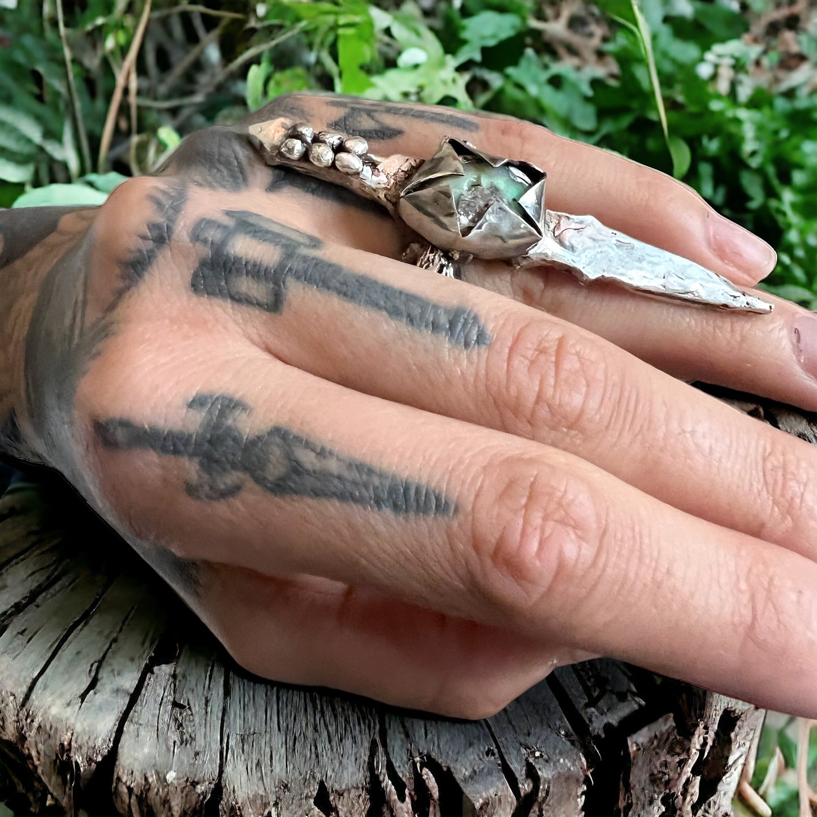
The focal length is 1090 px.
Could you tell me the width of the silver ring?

0.019 m

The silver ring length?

0.080 m

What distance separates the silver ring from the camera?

0.151 m

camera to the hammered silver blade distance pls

0.160 m

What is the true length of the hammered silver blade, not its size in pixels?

0.035 m

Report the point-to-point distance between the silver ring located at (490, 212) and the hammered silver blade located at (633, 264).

0.024 m

